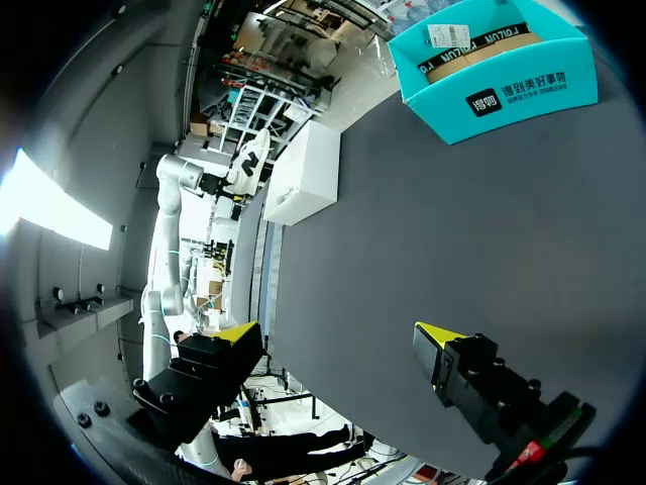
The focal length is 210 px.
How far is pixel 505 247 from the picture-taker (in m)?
0.265

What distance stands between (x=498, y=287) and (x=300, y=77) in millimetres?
4189

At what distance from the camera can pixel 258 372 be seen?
200.3cm

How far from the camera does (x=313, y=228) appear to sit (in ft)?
2.621

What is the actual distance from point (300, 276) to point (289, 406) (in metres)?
2.739

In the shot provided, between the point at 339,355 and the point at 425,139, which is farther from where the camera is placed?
the point at 339,355

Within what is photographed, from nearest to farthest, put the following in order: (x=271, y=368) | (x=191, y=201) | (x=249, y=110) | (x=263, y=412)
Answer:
1. (x=271, y=368)
2. (x=249, y=110)
3. (x=263, y=412)
4. (x=191, y=201)

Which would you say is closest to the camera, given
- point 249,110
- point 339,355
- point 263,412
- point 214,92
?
point 339,355

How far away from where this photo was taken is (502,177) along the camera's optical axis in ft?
0.896

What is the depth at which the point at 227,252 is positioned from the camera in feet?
11.808

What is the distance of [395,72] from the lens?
1.665 metres

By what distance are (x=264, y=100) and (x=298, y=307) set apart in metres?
4.155

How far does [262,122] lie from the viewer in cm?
377.3

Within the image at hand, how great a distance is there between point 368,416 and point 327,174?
0.738 m

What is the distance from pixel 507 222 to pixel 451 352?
320mm

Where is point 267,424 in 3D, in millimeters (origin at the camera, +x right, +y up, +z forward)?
(-1455, -3651, 3079)

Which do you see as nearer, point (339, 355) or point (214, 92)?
point (339, 355)

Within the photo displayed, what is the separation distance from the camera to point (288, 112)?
9.817 feet

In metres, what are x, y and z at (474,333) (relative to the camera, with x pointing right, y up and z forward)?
(0.228, -0.142, 0.279)

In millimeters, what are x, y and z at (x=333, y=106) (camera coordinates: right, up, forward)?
(-70, 2162, 2716)

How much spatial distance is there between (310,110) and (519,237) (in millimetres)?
3554

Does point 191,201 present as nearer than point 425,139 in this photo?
No

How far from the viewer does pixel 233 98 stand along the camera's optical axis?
2506 mm
